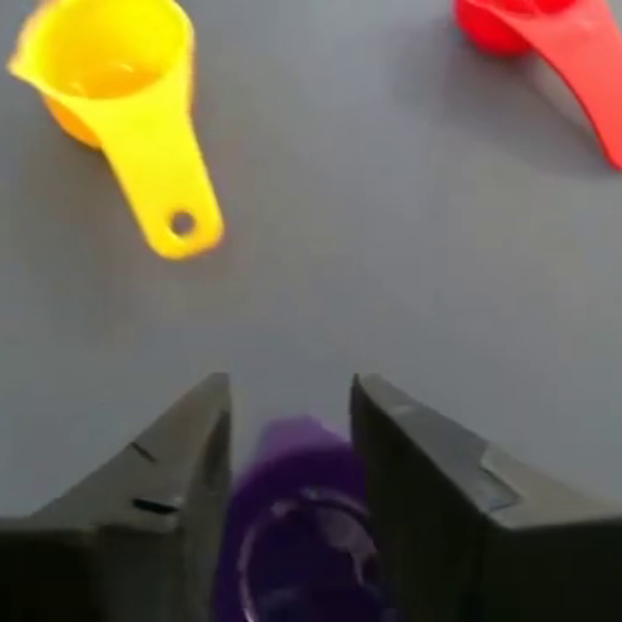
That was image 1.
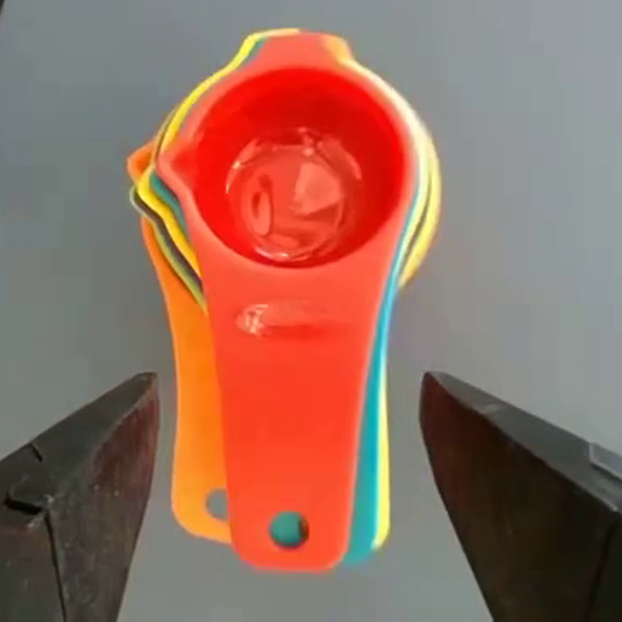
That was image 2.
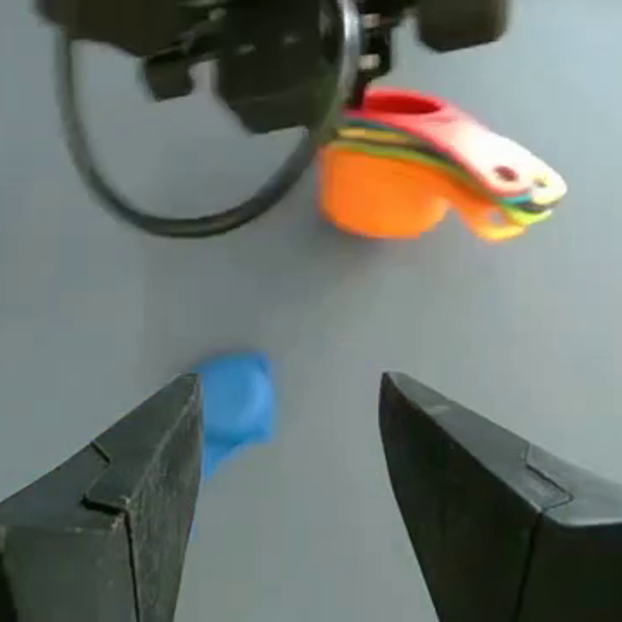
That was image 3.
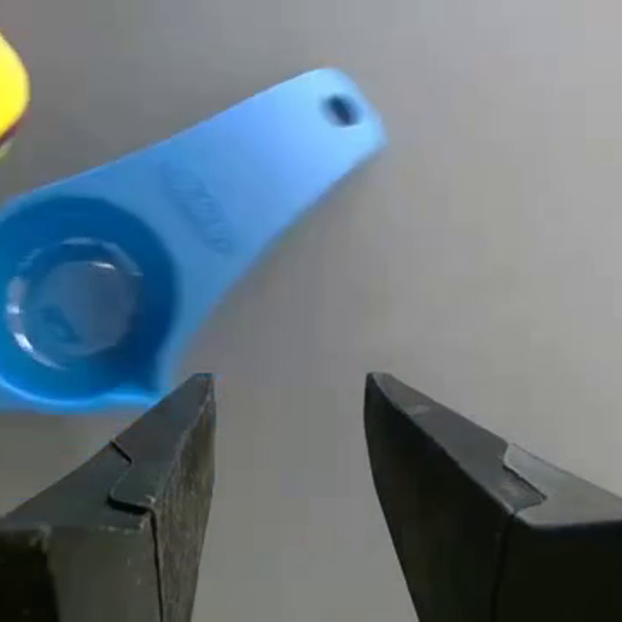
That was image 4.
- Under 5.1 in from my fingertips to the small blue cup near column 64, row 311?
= yes
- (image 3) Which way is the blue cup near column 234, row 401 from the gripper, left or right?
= left
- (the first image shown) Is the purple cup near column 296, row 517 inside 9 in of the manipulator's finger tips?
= yes
